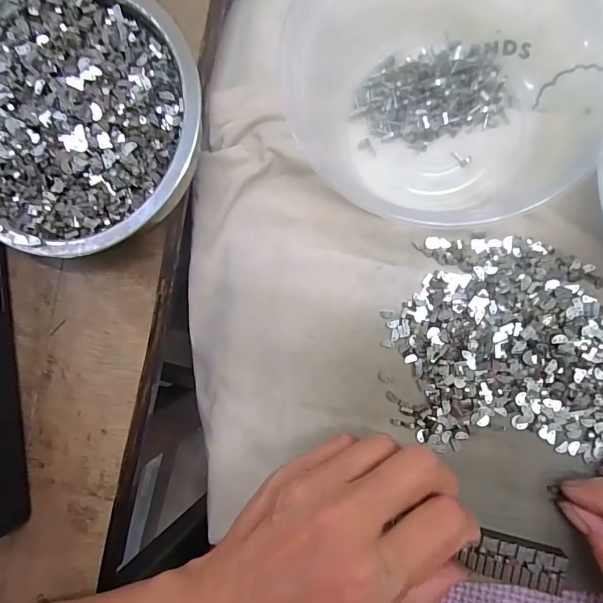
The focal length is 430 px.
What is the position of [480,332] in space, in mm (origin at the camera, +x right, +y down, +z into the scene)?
(83, 14, 197)

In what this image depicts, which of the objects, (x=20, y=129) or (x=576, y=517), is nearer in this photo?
(x=576, y=517)

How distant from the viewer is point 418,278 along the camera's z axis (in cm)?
21.3

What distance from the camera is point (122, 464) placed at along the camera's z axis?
213 mm

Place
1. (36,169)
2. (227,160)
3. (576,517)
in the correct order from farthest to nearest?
(227,160)
(36,169)
(576,517)

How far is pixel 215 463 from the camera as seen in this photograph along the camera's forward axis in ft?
0.784

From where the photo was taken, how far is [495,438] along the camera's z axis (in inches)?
7.90

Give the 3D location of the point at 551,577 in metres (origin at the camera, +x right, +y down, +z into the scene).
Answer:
(0.113, 0.125, 0.184)

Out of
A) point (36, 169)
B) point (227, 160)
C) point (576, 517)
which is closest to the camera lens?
point (576, 517)

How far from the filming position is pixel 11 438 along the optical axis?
0.214 metres

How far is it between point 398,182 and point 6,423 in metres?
0.231

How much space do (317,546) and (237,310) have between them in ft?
0.427

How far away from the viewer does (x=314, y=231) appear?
224 millimetres

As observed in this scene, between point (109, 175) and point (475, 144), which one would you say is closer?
point (109, 175)

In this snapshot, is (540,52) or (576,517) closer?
(576,517)

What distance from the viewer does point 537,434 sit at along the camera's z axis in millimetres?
197

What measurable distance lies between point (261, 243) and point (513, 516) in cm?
18.4

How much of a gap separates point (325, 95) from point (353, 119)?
19 millimetres

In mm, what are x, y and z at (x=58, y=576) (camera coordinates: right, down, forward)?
(-123, 140, 213)

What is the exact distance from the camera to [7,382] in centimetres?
21.8

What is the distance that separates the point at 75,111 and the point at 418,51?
0.558 feet

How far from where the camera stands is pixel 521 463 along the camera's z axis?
0.649 ft

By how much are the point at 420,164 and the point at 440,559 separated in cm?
18.0
